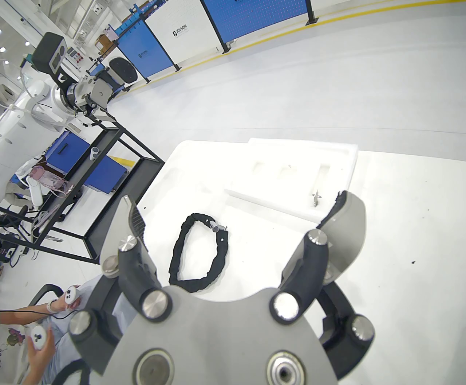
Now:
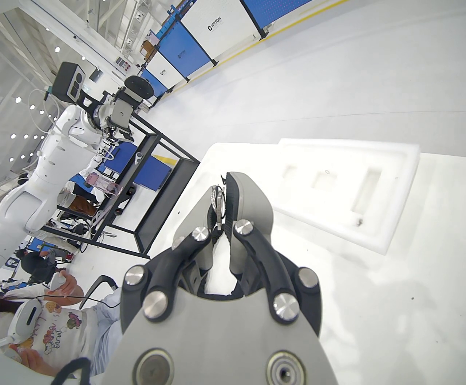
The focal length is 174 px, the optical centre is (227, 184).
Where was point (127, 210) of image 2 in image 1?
[72, 216]
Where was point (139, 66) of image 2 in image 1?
[92, 60]
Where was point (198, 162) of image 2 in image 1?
[163, 161]
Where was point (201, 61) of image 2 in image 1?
[163, 64]
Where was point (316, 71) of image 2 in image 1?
[274, 88]
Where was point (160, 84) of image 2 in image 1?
hidden
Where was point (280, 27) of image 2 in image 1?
[241, 44]
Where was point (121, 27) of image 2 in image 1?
[75, 17]
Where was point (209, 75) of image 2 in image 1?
[171, 79]
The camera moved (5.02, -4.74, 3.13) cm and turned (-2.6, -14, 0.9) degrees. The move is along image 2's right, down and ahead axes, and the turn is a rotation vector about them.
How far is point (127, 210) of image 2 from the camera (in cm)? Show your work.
Match in image 1: (72, 216)
Lens distortion: too large to triangulate
Depth ≈ 266.9 cm
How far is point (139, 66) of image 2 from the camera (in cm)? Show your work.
Match in image 1: (92, 60)
Lens distortion: too large to triangulate
Depth ≈ 444.1 cm
